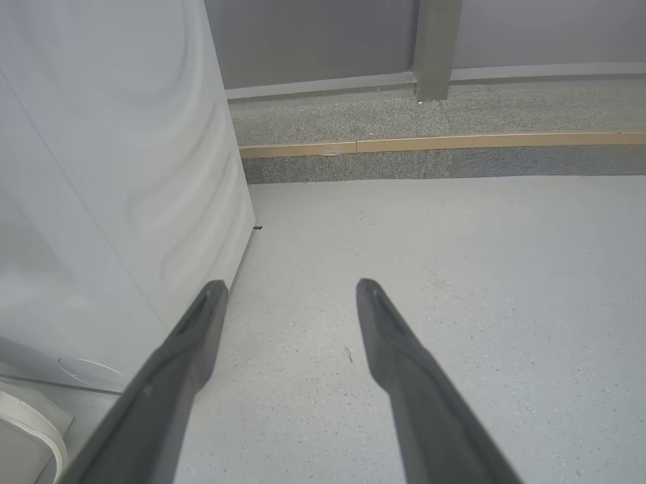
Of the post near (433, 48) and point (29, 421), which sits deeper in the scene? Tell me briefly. That would be the post near (433, 48).
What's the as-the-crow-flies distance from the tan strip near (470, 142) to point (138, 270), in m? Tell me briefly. About 0.80 m, straight-line.
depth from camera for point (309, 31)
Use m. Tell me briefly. It's 0.95 m away.
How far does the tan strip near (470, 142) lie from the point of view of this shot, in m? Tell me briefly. The depth is 0.84 m.
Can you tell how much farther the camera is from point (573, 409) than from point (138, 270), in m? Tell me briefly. That's about 0.10 m.
